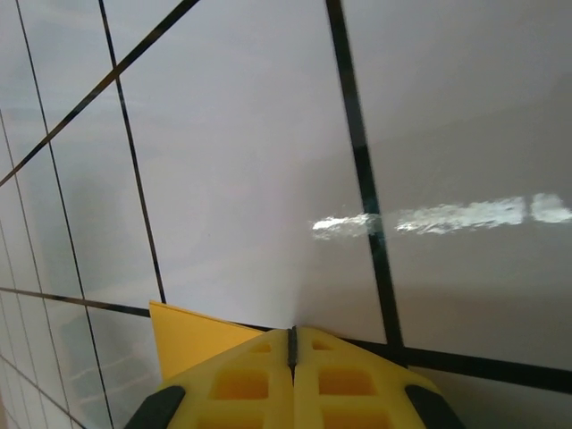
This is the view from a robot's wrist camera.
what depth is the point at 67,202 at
0.202 metres
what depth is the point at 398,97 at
0.067 metres
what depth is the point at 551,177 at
0.054 metres
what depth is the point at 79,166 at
0.181 metres
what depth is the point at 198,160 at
0.112 metres
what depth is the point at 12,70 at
0.229 metres
